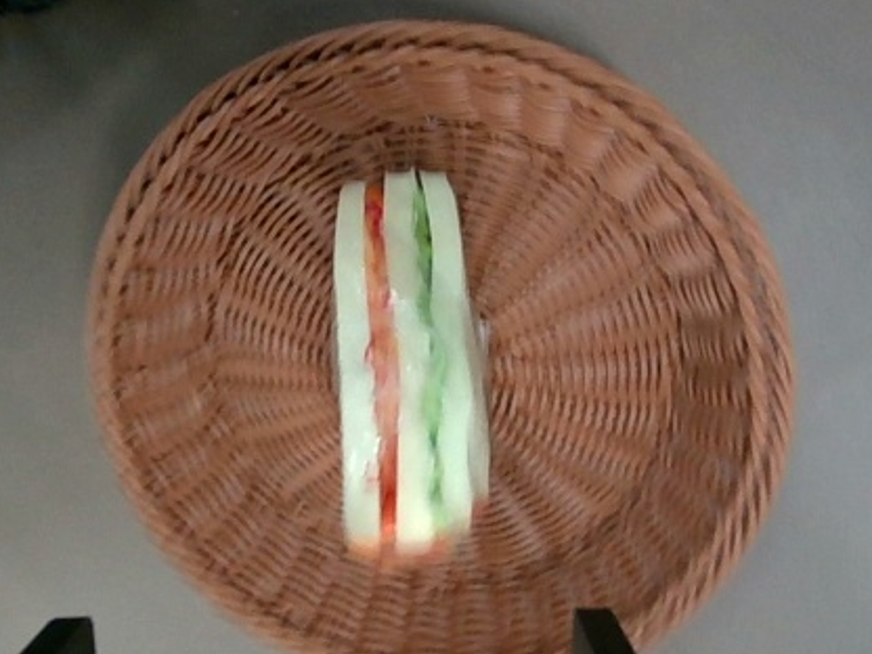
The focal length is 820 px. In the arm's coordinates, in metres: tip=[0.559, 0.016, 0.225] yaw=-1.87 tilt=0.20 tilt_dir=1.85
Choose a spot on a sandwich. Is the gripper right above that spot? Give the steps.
Sandwich: pixel (409, 365)
Spot straight below the gripper: (471, 399)
Error right in the picture ≈ -0.022 m
Error up in the picture ≈ 0.012 m
Picture right, in the arm's axes = (cos(yaw), sin(yaw)) = (cos(-1.87), sin(-1.87)) = (-0.295, -0.956)
Picture up, in the arm's axes = (-sin(yaw), cos(yaw)) = (0.956, -0.295)
Move = error right × picture right + error up × picture up = -0.022 × (-0.295, -0.956) + 0.012 × (0.956, -0.295) = (0.018, 0.017) m
New position = tip + move = (0.559, 0.016) + (0.018, 0.017) = (0.577, 0.033) m
Length of the move = √(0.018² + 0.017²) = 0.025 m
Lined up (within 0.02 m)? 0.025 ≥ 0.02, so no
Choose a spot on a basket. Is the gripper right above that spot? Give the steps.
Basket: pixel (650, 342)
Spot straight below the gripper: (471, 399)
Error right in the picture ≈ 0.068 m
Error up in the picture ≈ 0.003 m
Picture right, in the arm's axes = (cos(yaw), sin(yaw)) = (cos(-1.87), sin(-1.87)) = (-0.295, -0.956)
Picture up, in the arm's axes = (-sin(yaw), cos(yaw)) = (0.956, -0.295)
Move = error right × picture right + error up × picture up = 0.068 × (-0.295, -0.956) + 0.003 × (0.956, -0.295) = (-0.017, -0.066) m
New position = tip + move = (0.559, 0.016) + (-0.017, -0.066) = (0.542, -0.050) m
Length of the move = √((-0.017)² + (-0.066)²) = 0.068 m
Lined up (within 0.02 m)? 0.068 ≥ 0.02, so no
